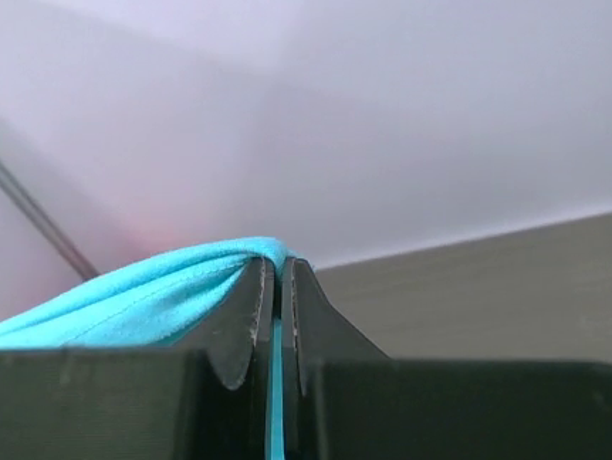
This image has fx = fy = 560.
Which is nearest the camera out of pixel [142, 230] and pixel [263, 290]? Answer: Pixel [263, 290]
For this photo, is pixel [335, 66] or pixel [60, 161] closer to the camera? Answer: Pixel [335, 66]
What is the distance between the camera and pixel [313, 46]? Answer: 0.80 m
